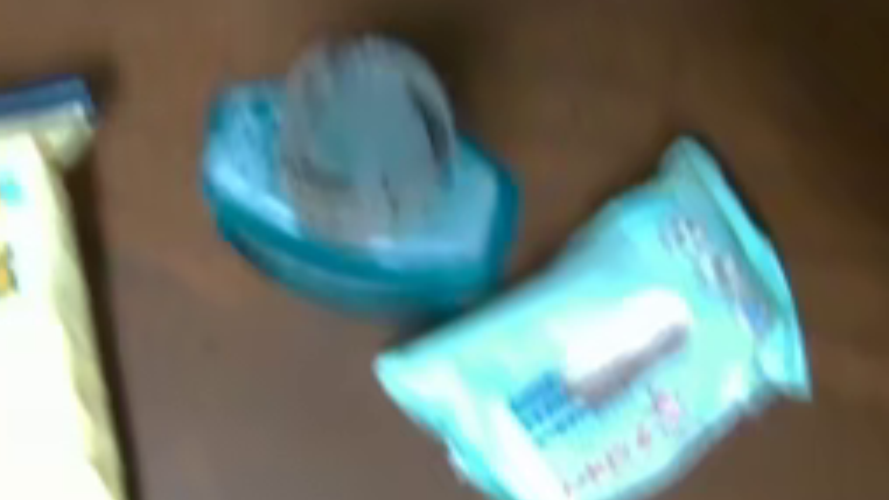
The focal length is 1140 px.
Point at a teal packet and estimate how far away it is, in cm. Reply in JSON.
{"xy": [579, 382], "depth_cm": 33.6}
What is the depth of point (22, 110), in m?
0.347
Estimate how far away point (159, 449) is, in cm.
36.2
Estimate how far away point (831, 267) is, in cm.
37.4
